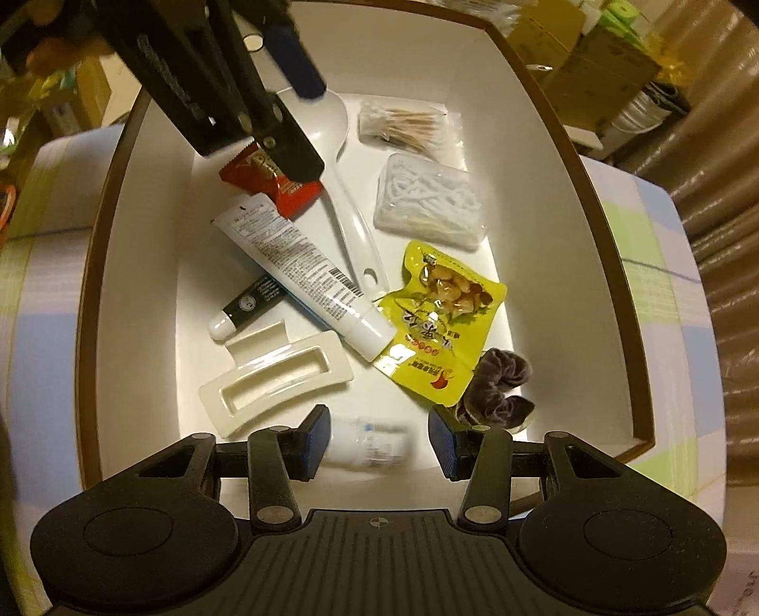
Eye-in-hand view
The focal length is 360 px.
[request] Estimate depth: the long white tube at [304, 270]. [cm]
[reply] 19.9cm
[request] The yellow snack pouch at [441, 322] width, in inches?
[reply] 2.7in
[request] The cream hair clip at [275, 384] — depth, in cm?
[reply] 18.9cm
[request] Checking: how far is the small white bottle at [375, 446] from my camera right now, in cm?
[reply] 19.3cm
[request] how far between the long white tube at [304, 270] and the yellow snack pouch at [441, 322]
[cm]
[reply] 8.6cm
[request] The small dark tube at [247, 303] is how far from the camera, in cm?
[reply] 19.1cm
